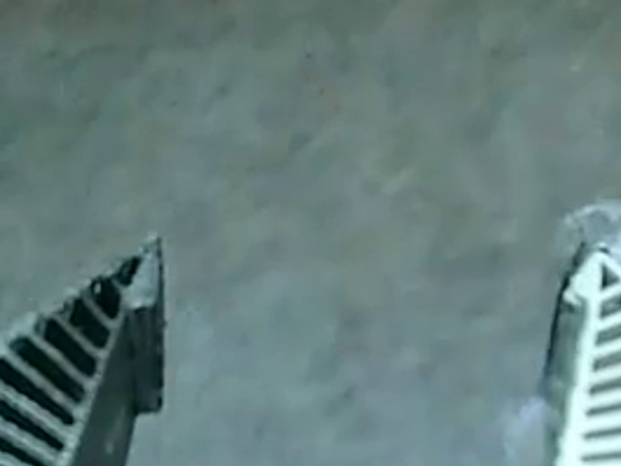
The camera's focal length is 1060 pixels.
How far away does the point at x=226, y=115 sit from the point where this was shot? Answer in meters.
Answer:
approx. 0.358 m
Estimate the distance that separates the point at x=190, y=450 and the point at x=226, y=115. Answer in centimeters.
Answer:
approx. 11.0 cm
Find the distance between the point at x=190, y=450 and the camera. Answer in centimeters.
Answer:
approx. 32.4 cm
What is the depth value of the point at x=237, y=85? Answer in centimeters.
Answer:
approx. 36.0 cm
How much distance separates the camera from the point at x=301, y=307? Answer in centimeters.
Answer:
approx. 33.3 cm
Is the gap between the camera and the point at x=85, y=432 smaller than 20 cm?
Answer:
yep
